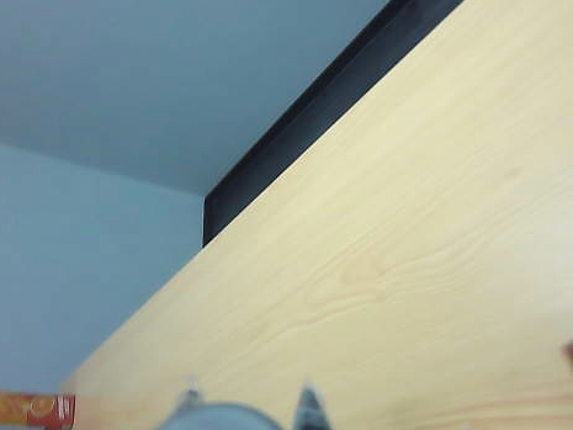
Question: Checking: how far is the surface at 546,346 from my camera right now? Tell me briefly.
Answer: Around 0.37m.

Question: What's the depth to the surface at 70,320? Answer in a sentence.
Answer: The depth is 2.31m.

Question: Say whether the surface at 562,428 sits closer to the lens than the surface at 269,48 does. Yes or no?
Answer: yes

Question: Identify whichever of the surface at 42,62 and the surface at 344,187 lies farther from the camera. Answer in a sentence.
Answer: The surface at 42,62 is farther.

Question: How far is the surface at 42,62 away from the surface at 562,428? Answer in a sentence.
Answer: The distance is about 2.11m.

